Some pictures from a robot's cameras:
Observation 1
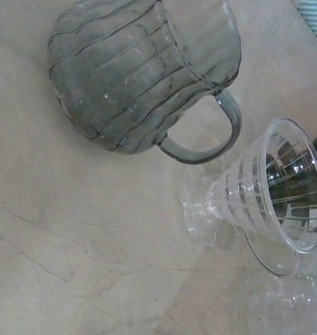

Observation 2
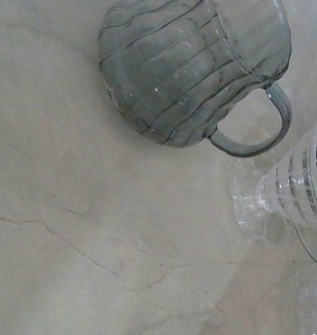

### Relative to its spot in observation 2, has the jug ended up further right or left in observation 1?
left

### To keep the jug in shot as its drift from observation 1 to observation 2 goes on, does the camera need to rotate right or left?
right

